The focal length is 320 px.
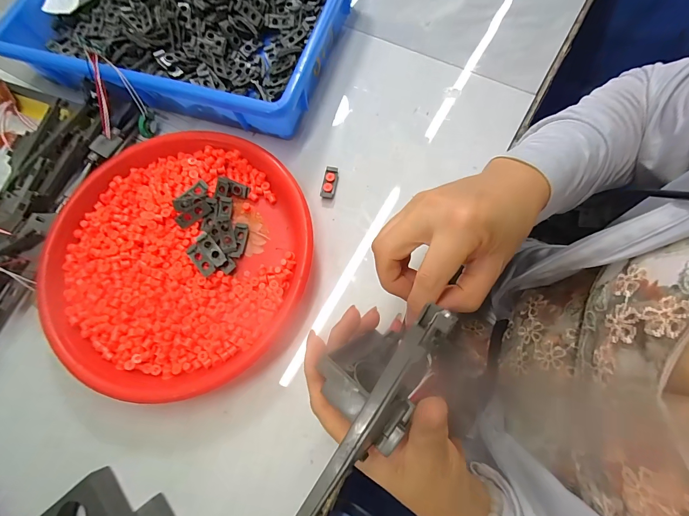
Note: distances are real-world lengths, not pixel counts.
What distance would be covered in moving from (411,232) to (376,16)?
0.360 m

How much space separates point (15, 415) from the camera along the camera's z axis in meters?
0.309

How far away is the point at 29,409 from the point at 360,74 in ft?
1.602

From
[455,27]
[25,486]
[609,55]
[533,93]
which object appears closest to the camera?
[25,486]

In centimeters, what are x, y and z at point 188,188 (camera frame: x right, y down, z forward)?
(-16.3, -7.3, 34.0)

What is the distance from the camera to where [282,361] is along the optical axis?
0.303 m

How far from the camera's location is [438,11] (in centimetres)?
40.6

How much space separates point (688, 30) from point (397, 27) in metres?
0.711

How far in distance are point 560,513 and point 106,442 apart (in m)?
0.370

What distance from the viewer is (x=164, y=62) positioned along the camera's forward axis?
36.6 cm

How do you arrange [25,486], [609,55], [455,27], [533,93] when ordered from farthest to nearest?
[609,55] > [455,27] > [533,93] > [25,486]

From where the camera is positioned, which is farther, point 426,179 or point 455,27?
point 455,27

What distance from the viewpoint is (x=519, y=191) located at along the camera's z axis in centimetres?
20.7

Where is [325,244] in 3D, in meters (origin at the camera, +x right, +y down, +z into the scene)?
(-0.019, -0.014, 0.334)

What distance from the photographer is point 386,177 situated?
345mm

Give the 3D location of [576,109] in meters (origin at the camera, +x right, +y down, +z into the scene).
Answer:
(0.197, -0.126, 0.276)

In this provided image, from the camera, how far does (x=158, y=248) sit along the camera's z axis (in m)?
0.319

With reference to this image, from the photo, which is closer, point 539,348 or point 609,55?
point 539,348

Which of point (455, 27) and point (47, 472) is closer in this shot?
point (47, 472)

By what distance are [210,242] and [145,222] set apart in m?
0.074

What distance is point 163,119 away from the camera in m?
0.392

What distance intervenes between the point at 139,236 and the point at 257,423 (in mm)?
215

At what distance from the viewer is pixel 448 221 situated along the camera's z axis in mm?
191
